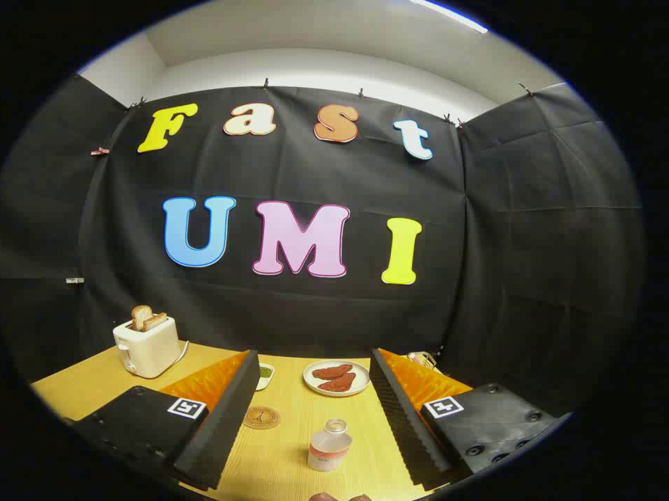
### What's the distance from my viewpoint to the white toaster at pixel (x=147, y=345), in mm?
approx. 377 mm

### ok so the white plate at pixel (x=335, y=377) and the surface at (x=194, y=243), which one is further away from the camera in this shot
the surface at (x=194, y=243)

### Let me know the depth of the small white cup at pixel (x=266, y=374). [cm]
approx. 54.3 cm

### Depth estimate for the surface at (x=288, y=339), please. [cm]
approx. 78.0 cm

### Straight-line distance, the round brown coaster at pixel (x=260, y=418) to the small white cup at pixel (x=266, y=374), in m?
approx. 0.207 m

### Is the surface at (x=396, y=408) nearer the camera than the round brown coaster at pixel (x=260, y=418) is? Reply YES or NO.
YES

